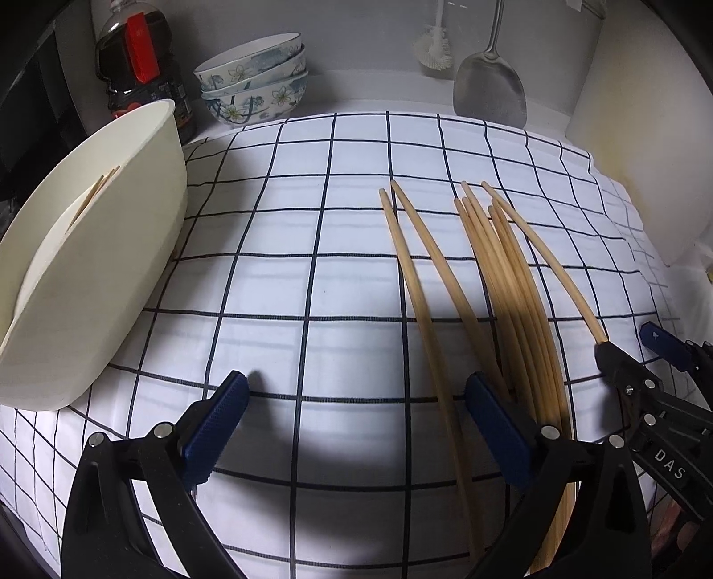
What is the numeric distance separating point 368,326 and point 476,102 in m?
0.26

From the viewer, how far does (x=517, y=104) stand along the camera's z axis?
0.686ft

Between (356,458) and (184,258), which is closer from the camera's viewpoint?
(356,458)

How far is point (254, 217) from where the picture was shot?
0.17m

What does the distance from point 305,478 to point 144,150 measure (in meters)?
0.17

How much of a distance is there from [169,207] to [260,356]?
105 mm

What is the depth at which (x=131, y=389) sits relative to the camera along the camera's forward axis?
4.18 inches

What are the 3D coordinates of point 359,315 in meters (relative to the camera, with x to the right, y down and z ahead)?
(0.001, 0.009, 0.132)

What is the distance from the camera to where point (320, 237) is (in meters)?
0.16

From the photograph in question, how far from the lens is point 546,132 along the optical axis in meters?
0.29

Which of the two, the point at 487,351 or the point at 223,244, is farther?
the point at 223,244

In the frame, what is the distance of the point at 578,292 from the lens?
13.7cm

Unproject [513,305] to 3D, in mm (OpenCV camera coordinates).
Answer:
(84, 4, 130)

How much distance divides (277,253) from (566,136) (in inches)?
18.86

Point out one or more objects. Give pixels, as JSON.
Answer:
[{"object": "cream tray", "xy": [112, 250]}]

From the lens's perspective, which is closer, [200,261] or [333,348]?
[333,348]

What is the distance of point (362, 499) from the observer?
3.53 inches

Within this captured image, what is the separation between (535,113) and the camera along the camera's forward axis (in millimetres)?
279
